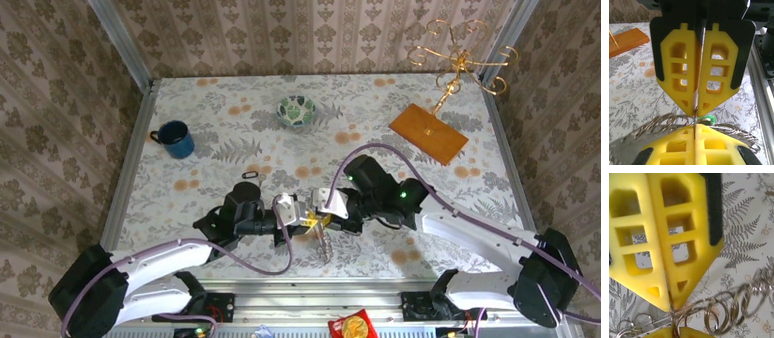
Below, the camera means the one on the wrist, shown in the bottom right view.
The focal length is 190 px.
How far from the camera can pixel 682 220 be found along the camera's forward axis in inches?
3.15

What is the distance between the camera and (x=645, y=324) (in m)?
0.22

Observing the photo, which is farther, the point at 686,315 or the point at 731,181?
the point at 731,181

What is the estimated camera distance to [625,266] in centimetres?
7.5

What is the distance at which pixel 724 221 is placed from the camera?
27.7 cm

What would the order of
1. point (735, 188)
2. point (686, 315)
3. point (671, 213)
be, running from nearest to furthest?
point (671, 213)
point (686, 315)
point (735, 188)

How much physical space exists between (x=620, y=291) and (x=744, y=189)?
22.8 centimetres

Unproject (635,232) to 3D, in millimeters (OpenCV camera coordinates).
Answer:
(-23, -10, 79)

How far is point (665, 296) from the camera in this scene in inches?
3.23

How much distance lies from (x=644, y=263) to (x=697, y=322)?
9.6cm

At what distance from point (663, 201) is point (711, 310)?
0.19 meters

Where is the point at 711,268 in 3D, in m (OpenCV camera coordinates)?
(0.025, 0.017, 0.252)

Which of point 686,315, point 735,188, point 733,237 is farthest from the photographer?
point 735,188

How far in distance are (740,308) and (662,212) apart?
0.663 ft

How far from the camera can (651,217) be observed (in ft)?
0.23

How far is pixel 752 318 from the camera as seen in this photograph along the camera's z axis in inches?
9.44

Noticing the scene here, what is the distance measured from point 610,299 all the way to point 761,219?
0.758 ft

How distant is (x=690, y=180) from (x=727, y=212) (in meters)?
0.22

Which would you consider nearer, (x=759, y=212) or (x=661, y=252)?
(x=661, y=252)

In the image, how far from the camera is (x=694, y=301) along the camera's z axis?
0.772 ft

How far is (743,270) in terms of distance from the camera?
258mm

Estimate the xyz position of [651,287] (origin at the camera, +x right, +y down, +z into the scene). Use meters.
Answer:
(-0.017, 0.014, 0.082)
